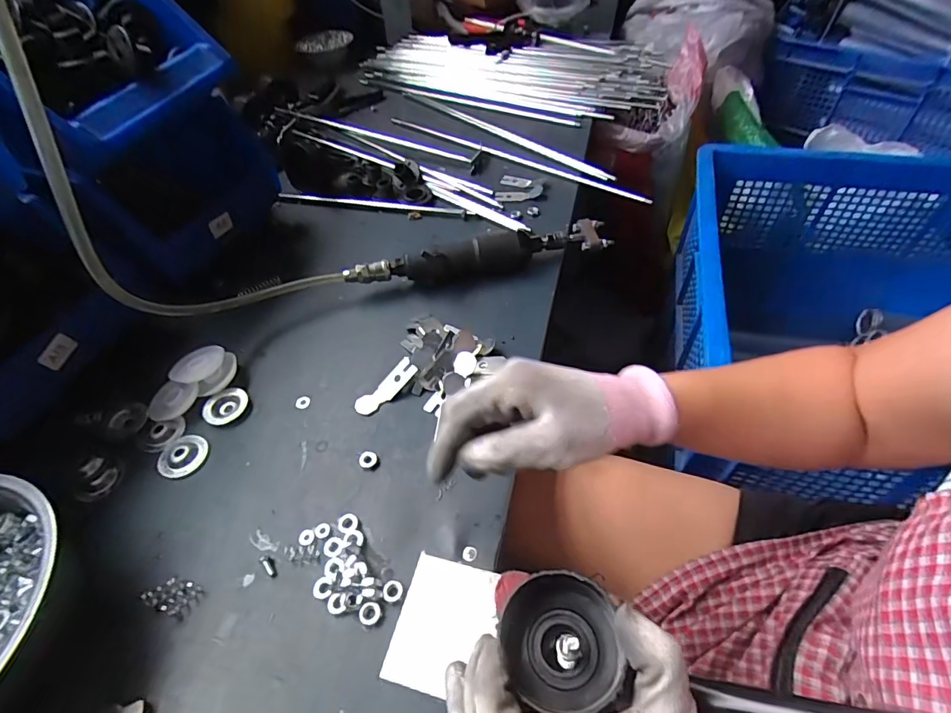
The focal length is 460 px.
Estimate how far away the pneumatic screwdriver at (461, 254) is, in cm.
51.1
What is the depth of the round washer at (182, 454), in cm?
39.5
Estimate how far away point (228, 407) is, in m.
0.425
